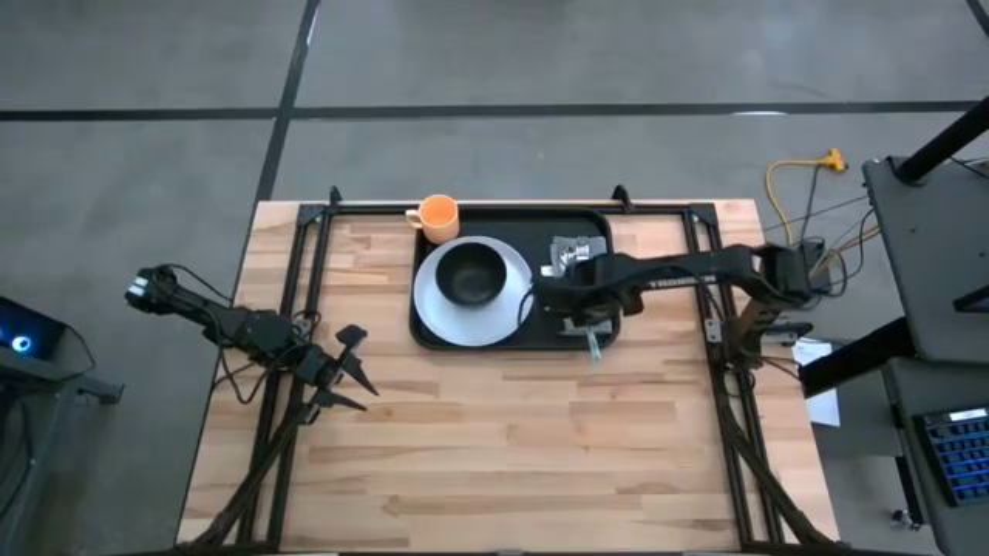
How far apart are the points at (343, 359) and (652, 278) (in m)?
0.530
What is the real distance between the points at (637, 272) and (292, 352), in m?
0.579
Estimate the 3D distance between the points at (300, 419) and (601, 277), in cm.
53.7
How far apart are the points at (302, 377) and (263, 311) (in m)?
0.163
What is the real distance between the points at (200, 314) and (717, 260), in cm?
83.9
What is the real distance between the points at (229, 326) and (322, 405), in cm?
21.4
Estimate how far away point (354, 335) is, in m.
0.839
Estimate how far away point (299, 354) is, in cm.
83.4
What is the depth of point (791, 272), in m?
0.677
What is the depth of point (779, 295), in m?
0.660
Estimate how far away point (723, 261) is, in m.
0.673
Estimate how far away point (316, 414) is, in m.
0.862
